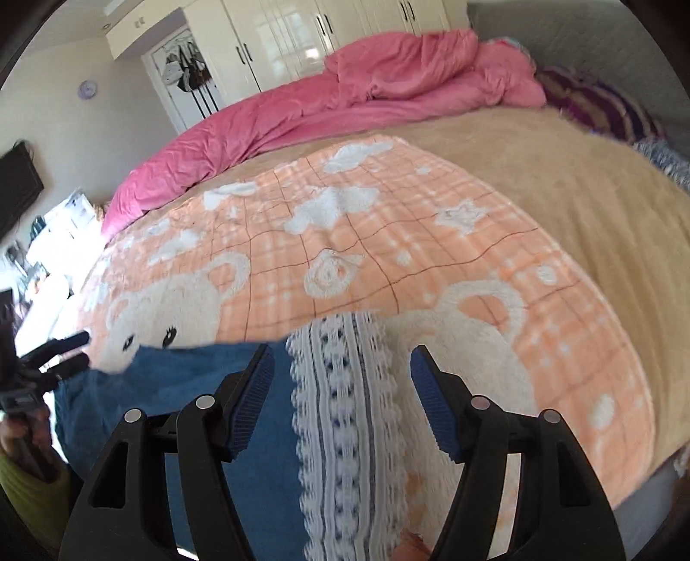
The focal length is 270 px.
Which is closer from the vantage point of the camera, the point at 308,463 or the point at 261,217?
the point at 308,463

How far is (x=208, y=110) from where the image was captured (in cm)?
254.2

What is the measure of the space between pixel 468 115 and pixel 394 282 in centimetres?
64.4

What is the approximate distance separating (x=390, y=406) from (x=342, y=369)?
3.9 cm

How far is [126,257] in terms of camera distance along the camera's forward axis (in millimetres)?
558

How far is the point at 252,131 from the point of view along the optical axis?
690 millimetres

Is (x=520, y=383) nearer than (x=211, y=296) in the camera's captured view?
Yes

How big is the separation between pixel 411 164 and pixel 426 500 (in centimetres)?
43.9

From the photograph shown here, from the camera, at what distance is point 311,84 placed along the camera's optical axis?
0.67m

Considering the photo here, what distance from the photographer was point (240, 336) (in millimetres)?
254

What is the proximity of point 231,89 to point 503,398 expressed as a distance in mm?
2984

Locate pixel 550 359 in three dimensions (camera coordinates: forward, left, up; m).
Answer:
(0.144, -0.153, -0.056)

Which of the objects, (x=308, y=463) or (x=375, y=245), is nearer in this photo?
(x=308, y=463)

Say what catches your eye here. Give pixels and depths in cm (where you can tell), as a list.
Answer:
- blue denim [172, 379]: 21.4 cm
- lace hem [341, 410]

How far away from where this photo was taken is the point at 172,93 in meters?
2.20

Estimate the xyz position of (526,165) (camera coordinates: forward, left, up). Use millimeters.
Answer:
(321, -299, 191)

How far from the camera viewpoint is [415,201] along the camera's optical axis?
0.32 metres

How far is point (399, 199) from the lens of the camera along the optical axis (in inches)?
13.14
